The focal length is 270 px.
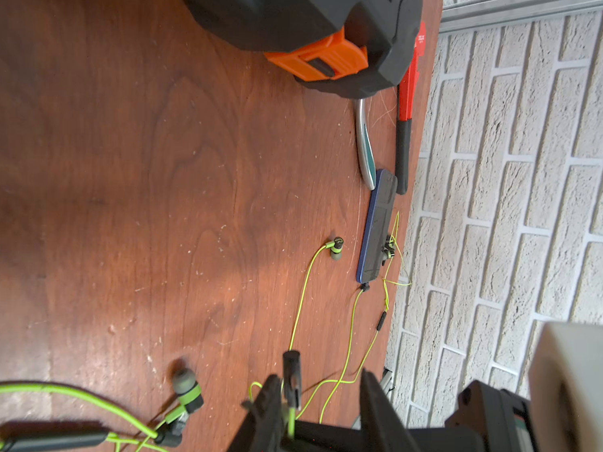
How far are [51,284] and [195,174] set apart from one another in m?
0.073

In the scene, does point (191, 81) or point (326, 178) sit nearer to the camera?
point (191, 81)

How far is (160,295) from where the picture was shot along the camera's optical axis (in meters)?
0.148

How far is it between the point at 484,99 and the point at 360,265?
417mm

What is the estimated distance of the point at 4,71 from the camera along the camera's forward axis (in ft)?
0.313

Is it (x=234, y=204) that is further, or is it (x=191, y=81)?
(x=234, y=204)

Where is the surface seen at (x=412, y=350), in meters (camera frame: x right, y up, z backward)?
(0.260, -0.271, -0.606)

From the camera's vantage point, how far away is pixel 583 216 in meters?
0.417

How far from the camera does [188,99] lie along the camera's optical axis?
0.469 ft

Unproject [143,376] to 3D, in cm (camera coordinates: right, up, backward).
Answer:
(-8.1, -7.3, -14.7)

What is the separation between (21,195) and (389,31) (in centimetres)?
16.8

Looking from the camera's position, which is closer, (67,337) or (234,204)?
(67,337)

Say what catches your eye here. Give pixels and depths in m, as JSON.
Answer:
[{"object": "wired earphones", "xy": [187, 391], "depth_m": 0.162}, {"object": "dark plug", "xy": [292, 370], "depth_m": 0.109}]

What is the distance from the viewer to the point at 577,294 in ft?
1.399

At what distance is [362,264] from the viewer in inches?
13.60

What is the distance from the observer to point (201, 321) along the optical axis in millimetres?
170

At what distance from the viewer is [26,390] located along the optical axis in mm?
112

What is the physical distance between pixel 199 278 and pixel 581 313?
613 mm
